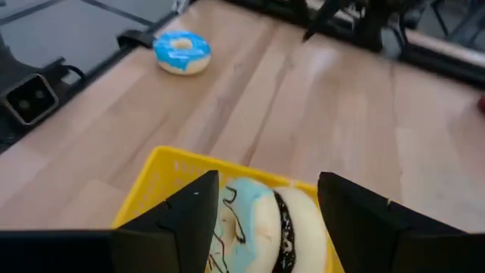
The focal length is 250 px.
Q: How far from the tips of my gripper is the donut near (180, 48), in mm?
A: 304 mm
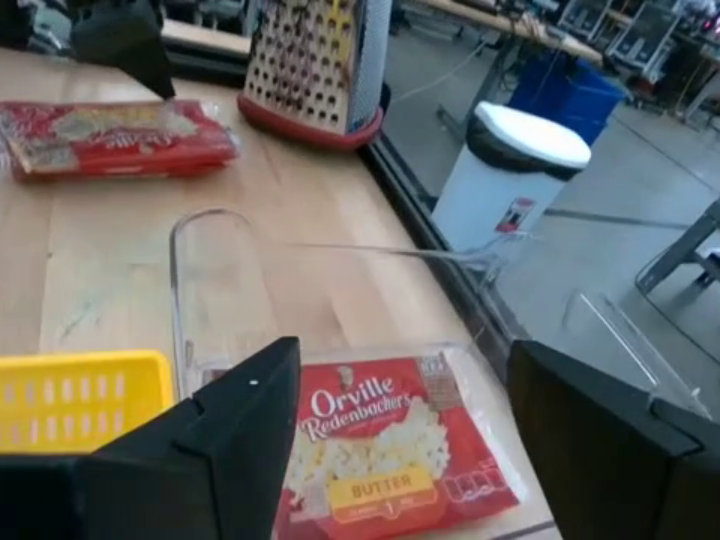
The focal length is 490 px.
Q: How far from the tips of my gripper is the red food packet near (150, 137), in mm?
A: 358 mm
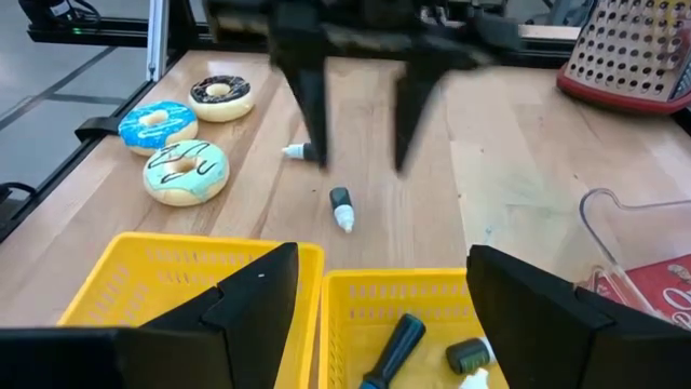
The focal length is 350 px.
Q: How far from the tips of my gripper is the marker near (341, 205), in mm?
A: 218 mm
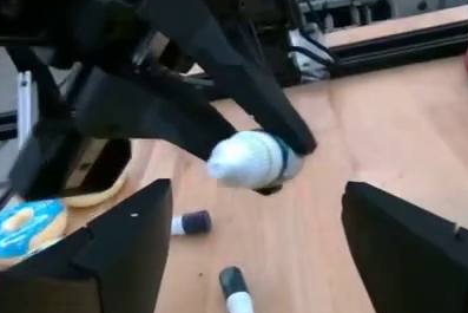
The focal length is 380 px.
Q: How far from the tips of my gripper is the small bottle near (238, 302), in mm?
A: 191 mm
